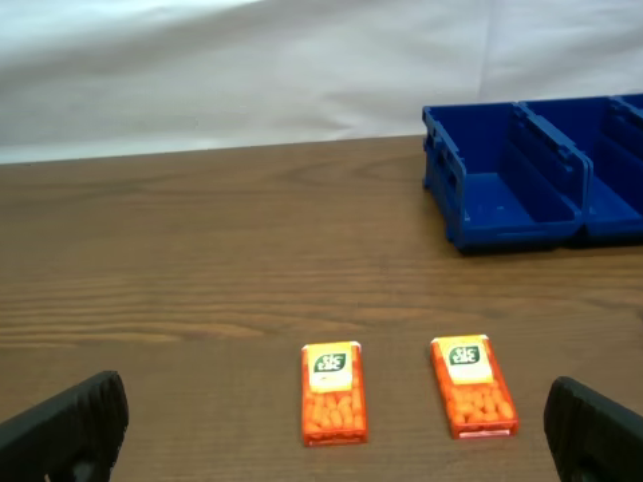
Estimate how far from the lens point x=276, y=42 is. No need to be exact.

About 52 cm

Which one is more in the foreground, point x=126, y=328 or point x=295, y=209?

Point x=126, y=328

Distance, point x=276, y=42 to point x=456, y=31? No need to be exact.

About 22 cm

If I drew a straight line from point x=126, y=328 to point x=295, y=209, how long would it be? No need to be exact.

About 20 cm

